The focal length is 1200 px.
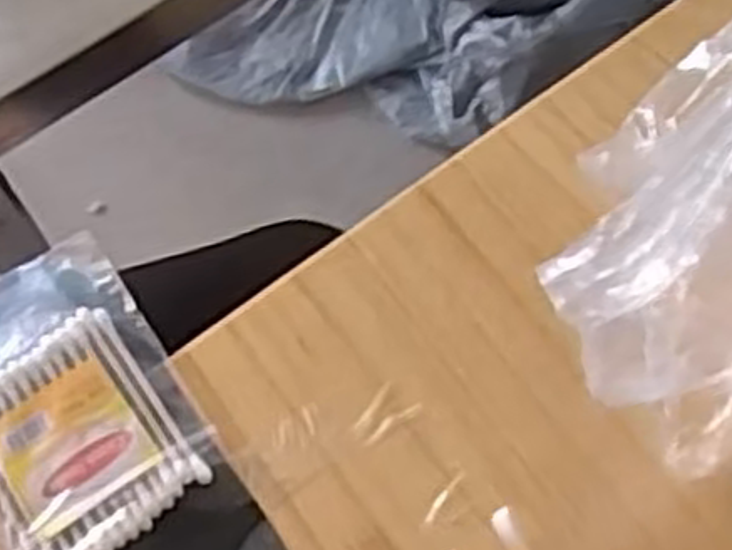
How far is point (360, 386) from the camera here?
0.372 meters

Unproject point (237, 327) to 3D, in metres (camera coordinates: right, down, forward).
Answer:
(-0.041, 0.017, 0.388)

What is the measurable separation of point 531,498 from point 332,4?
33.83 inches

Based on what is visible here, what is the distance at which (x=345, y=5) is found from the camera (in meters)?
1.135

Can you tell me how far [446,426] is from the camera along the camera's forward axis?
0.362 meters

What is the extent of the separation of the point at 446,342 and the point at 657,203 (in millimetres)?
146

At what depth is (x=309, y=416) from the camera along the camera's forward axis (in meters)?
0.369

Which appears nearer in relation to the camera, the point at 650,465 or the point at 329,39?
the point at 650,465

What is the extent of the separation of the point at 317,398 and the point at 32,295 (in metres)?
0.103

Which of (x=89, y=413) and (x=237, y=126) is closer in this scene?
(x=89, y=413)

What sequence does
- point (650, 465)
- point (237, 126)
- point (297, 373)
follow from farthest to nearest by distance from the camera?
point (237, 126) > point (297, 373) > point (650, 465)

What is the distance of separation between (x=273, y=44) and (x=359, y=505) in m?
0.823

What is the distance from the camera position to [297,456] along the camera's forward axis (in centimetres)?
36.3

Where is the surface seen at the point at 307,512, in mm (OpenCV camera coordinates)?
(-17, 68, 354)

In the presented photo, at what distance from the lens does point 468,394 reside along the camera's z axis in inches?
14.40

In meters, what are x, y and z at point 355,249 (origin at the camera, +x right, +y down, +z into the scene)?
(-0.003, -0.009, 0.397)

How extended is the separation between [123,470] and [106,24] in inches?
9.96

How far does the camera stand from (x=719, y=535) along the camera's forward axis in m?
0.331

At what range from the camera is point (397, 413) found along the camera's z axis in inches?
14.40

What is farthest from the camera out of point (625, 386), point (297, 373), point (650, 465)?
point (297, 373)

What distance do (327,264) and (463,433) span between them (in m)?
0.075

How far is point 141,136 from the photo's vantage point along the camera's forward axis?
1102mm

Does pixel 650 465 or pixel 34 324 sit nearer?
pixel 650 465
